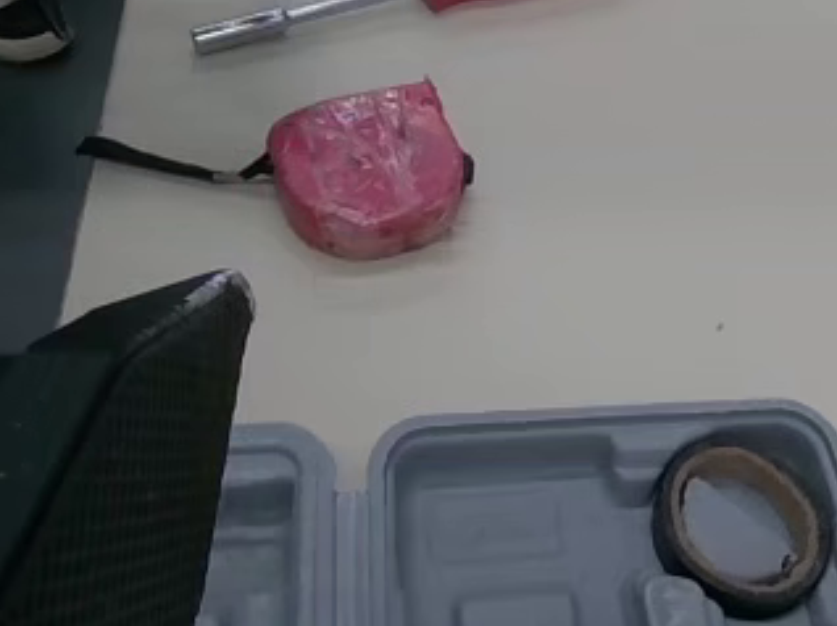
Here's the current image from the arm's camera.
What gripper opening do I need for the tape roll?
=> 1.7 in.
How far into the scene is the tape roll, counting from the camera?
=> 10.2 in.
